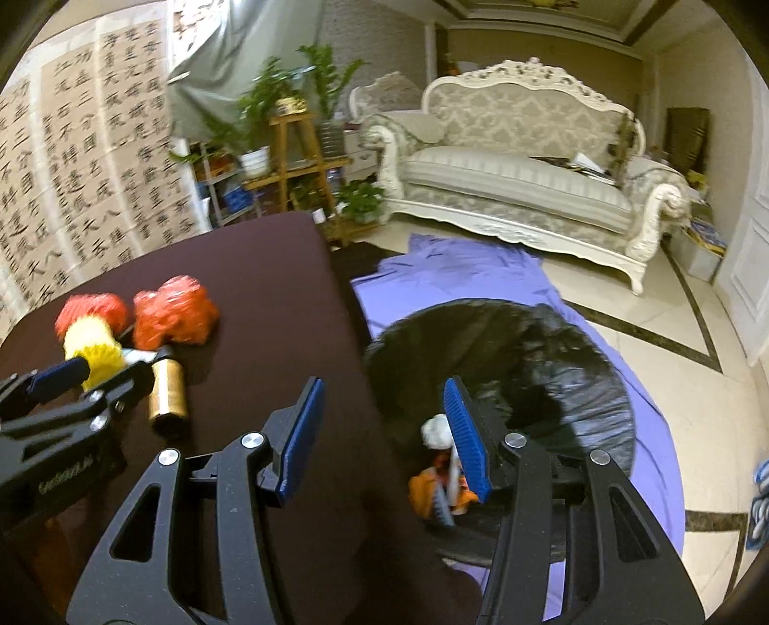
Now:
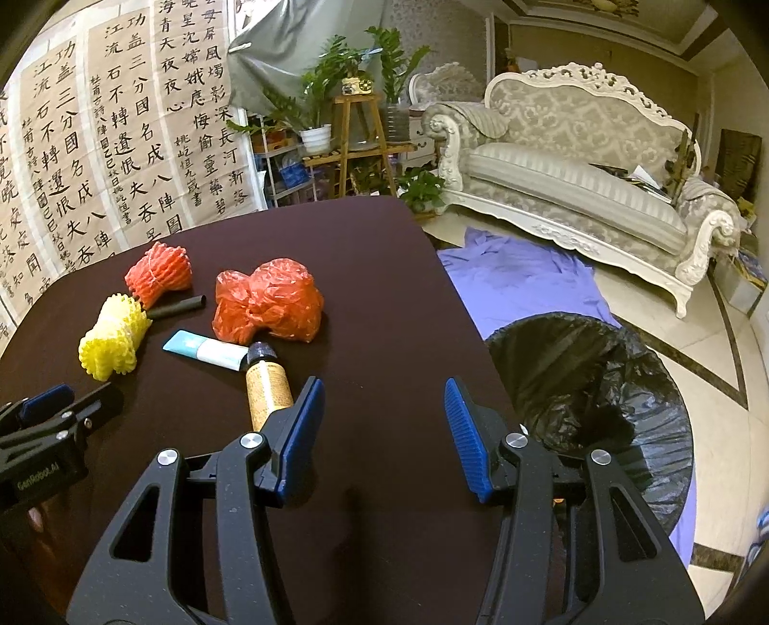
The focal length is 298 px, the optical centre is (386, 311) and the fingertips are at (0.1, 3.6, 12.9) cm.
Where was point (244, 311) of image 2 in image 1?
[153, 323]
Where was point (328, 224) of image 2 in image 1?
[236, 243]
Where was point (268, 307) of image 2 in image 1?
[168, 316]
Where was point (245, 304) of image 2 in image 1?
[153, 317]
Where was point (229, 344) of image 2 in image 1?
[146, 352]
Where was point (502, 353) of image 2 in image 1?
[407, 345]
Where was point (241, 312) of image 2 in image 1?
[151, 324]
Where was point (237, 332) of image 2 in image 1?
[150, 341]
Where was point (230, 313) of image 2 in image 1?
[145, 326]
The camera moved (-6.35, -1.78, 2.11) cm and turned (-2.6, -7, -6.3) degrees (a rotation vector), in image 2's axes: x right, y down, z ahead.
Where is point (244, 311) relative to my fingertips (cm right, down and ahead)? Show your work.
In image 1: (153, 323)
Lens distortion: too large to triangulate
Estimated depth ≈ 17.5 cm
Right of the camera ≈ -9.0 cm
Down from the camera ≈ 0.0 cm
From the fingertips = (right, down, depth) - fingertips = (-9.0, 0.0, 17.5) - (0.1, 3.6, 12.9) = (-9.1, -3.6, 4.6) cm
Between the fingers? no
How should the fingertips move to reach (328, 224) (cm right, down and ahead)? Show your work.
In image 1: (236, 243)
Lens distortion: too large to triangulate
Estimated depth ≈ 32.0 cm
Right of the camera ≈ -6.5 cm
Down from the camera ≈ -9.8 cm
From the fingertips = (right, down, depth) - fingertips = (-6.5, -9.8, 32.0) - (0.1, 3.6, 12.9) = (-6.6, -13.4, 19.1) cm
Between the fingers? no
